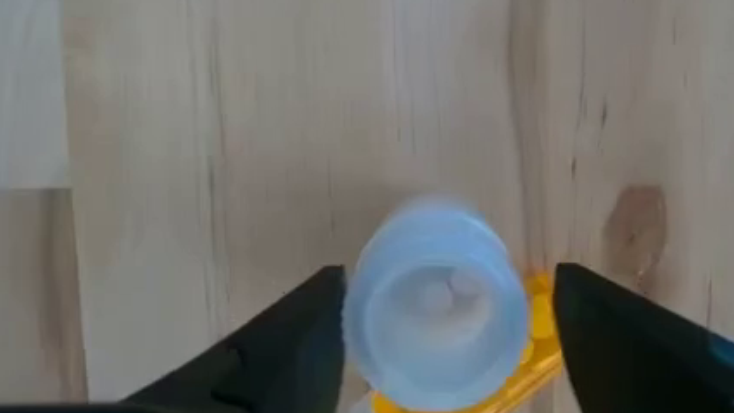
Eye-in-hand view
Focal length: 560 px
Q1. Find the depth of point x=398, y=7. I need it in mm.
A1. 142

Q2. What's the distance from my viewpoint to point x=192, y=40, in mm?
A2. 149

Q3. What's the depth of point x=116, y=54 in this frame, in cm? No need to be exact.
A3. 15

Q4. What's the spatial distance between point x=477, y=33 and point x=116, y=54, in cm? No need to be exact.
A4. 9

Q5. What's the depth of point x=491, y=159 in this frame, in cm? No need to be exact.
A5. 14

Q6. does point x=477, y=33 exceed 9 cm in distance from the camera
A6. yep

